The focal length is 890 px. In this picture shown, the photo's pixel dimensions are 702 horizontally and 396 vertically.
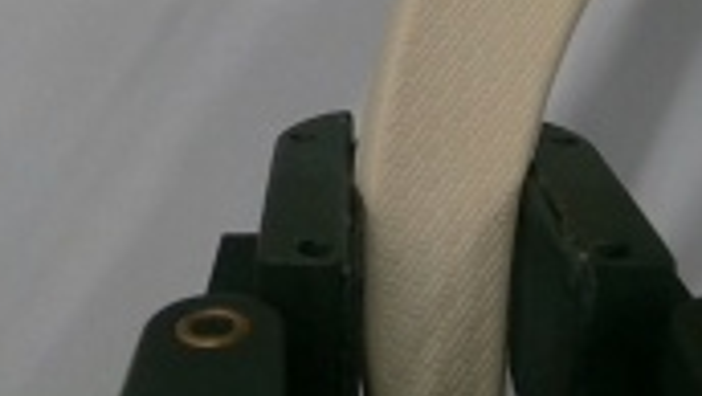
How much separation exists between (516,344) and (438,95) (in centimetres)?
2.6

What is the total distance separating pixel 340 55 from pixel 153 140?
3.5 cm

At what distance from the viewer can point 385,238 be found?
87mm

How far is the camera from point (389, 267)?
8.7 cm

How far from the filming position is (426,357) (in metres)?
0.088

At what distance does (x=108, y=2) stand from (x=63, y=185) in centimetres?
3.7

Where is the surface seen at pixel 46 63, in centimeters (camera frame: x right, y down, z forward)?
(-5.5, -2.4, 15.8)

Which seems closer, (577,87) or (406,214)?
(406,214)

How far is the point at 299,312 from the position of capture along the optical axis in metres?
0.075

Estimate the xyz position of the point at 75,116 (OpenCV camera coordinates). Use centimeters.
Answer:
(-4.8, -1.4, 15.4)

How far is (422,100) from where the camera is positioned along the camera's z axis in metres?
0.083

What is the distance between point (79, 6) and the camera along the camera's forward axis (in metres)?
0.162

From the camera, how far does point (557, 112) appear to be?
14.4cm

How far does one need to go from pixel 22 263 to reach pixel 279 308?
0.085 m

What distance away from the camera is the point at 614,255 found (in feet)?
0.242

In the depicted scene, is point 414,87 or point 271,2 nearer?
point 414,87

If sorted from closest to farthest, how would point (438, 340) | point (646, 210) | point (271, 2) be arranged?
1. point (438, 340)
2. point (646, 210)
3. point (271, 2)

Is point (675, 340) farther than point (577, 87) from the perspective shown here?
No

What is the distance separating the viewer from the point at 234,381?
0.064 m

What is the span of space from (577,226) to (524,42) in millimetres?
18

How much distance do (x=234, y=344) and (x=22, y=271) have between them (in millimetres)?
89

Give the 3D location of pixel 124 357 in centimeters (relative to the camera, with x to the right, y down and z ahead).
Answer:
(-3.5, 2.4, 13.8)

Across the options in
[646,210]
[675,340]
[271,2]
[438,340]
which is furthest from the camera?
[271,2]
